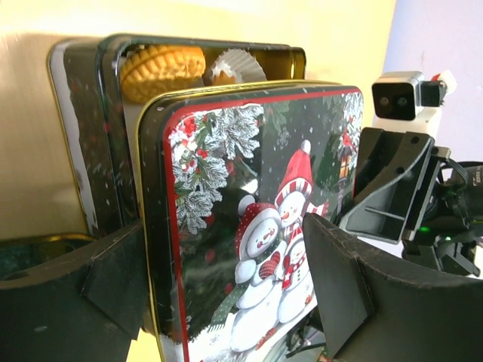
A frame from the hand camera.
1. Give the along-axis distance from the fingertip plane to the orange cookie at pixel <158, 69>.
55 millimetres in the pointing direction.
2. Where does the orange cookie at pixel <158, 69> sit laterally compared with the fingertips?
Roughly 36 millimetres to the left for the orange cookie at pixel <158, 69>.
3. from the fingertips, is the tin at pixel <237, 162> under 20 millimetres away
no
